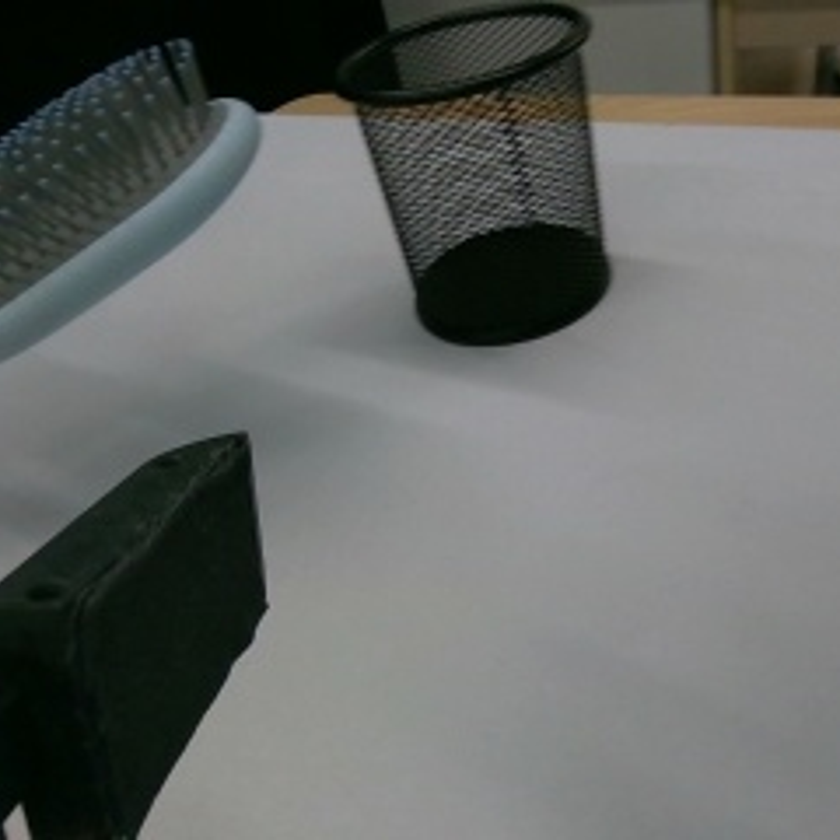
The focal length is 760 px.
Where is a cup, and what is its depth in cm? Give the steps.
Location: (488, 166)
Edge pixels: (379, 183), (592, 167)
Span in pixels = √((592 - 379)² + (183 - 167)²) = 214 px
Real span ≈ 7.6 cm
Distance = focal length × real span / span in pixels = 760 × 7.6 / 214 = 27.0 cm
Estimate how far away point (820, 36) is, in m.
1.289
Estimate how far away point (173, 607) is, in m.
0.074
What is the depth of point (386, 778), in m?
0.171
